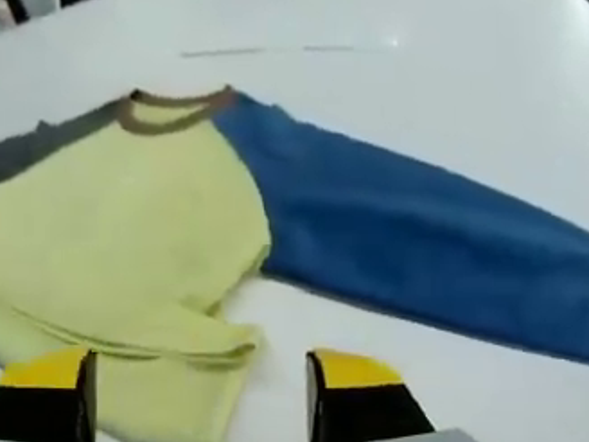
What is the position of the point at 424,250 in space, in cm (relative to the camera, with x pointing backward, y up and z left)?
(-23.0, -1.9, -8.2)

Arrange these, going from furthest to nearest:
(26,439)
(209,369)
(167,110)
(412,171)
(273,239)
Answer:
(167,110) → (412,171) → (273,239) → (209,369) → (26,439)

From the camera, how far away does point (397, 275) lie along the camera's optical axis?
222 millimetres

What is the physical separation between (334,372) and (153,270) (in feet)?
0.587

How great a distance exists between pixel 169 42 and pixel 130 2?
18.75 inches

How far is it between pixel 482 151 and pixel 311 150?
0.144m

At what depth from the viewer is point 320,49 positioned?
17.19 inches

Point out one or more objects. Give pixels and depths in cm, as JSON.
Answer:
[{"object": "brown collar", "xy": [173, 110], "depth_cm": 37.8}, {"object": "blue sleeve", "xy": [439, 252], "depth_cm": 22.8}]

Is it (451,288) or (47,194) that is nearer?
(451,288)

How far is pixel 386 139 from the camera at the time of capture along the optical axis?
0.307 m

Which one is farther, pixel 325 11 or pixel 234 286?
pixel 325 11

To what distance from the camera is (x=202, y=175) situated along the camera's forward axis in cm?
30.1

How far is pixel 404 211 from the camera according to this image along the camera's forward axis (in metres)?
0.252

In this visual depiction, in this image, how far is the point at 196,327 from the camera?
7.89 inches

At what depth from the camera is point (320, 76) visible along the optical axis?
1.286ft

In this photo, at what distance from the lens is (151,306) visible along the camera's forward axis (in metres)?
0.219

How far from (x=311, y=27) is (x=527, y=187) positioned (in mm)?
372

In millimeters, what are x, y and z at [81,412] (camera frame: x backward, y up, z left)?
(-70, -46, 45)
